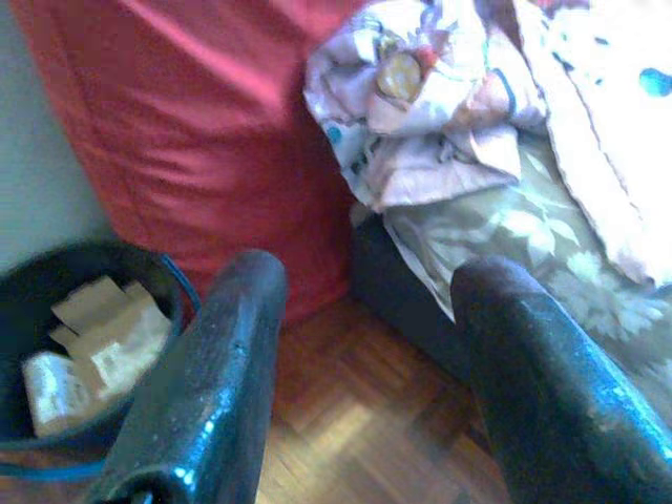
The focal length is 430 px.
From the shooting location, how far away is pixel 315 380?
78.2 cm

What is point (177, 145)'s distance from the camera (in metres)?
0.494

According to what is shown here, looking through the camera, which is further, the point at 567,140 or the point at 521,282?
the point at 567,140

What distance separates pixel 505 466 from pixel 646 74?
70.3 centimetres

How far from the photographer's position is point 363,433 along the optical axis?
721 millimetres

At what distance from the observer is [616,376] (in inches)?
2.38

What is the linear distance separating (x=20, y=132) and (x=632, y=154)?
0.727 m

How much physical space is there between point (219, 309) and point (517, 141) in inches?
20.77

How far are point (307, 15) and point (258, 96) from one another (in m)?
0.111

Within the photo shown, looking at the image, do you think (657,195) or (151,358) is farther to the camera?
(151,358)

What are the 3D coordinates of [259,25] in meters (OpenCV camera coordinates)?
(-0.088, -0.248, 0.461)

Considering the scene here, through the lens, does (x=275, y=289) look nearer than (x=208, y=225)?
Yes

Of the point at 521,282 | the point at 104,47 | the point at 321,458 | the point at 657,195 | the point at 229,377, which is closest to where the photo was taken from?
the point at 229,377

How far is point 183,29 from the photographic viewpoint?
15.69 inches

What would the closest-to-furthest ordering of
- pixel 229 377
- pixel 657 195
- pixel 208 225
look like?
pixel 229 377
pixel 657 195
pixel 208 225

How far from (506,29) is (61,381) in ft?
2.578

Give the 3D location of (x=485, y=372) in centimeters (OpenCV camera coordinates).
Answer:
(2.9, 2.4, 8.6)

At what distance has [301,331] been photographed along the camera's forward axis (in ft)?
2.772

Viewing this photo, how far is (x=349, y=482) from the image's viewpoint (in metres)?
0.674

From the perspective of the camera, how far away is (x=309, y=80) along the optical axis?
0.576 m

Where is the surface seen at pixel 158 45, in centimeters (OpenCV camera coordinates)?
(-17.1, -19.5, 39.5)

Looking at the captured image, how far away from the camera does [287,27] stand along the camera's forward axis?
49.4cm

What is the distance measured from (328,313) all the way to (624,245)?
1.804 ft
